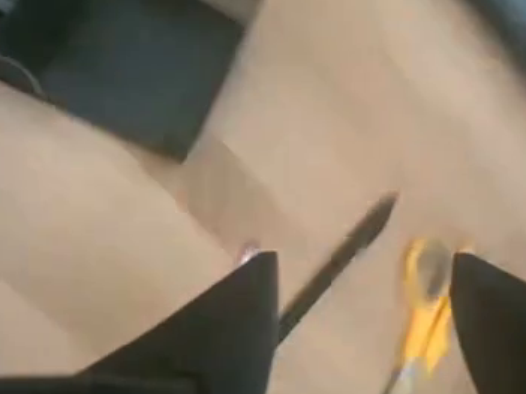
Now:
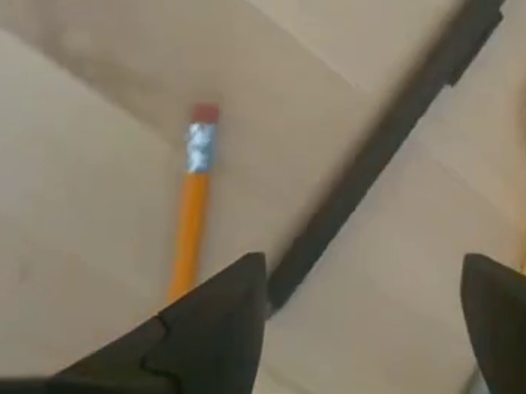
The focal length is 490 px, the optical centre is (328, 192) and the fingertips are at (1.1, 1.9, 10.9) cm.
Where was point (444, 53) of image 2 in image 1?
[361, 234]
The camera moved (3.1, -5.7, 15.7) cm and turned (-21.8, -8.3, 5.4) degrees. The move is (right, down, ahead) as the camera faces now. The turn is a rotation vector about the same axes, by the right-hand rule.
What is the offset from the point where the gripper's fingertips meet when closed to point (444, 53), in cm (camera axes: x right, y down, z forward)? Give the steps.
In image 1: (361, 234)
Lens distortion: small, but there's too little parallax to triangulate reliably
Depth ≈ 16.1 cm
Right of the camera = (x - centre x) × depth / focal length = (444 - 328) × 16.1 / 490 = 3.8 cm
Down from the camera = (y - centre y) × depth / focal length = (53 - 192) × 16.1 / 490 = -4.6 cm
Offset = (right, down, depth) - fingertips = (3.8, -4.6, 16.1) - (1.1, 1.9, 10.9) = (2.7, -6.5, 5.2) cm
If I closed now, would that point be between the fingertips? no
